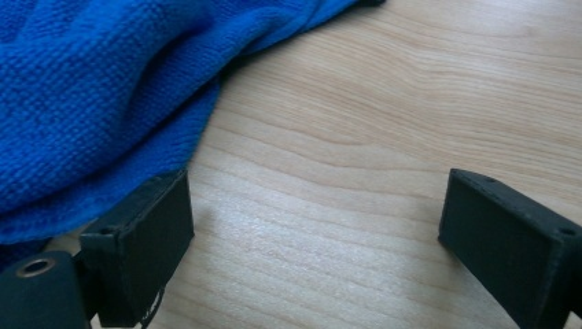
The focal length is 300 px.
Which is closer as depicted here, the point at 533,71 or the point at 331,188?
the point at 331,188

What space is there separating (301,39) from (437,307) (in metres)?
0.125

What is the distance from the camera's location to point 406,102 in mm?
127

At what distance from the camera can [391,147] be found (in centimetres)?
11.6

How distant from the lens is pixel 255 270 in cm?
9.4

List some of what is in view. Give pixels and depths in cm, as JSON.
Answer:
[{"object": "cloth", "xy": [88, 88], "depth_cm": 8.1}]

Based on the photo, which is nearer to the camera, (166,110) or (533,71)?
(166,110)

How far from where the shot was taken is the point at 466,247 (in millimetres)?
76

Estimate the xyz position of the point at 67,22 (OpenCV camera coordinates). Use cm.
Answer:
(-6.7, -4.3, 8.9)

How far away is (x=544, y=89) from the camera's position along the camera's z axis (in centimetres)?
13.0

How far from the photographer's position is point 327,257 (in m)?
0.096

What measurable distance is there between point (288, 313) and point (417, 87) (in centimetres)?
10.5

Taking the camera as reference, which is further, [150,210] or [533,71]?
[533,71]

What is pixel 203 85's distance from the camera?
0.399ft

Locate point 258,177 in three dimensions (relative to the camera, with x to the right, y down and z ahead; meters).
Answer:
(-0.012, 0.005, 0.110)

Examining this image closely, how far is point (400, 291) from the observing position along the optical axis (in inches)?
3.60

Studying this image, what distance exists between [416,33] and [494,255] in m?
0.119

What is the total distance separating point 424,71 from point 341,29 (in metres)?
0.046
